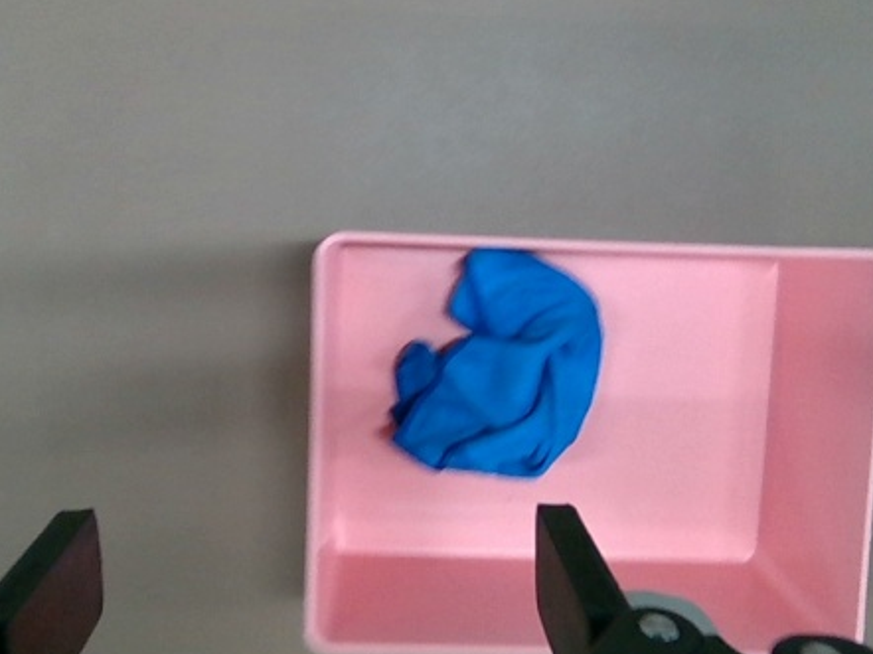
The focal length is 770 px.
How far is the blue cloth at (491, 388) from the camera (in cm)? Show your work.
True size ~ 14.6 cm
Edges: (440, 466), (566, 277)
Size in the image = sqrt((566 - 440)**2 + (466 - 277)**2) = 227 px
Depth = focal length * true size / size in the image = 770 * 14.6 / 227 = 49.5 cm
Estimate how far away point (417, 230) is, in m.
0.52
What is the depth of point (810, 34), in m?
0.51
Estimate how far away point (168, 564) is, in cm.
53.6
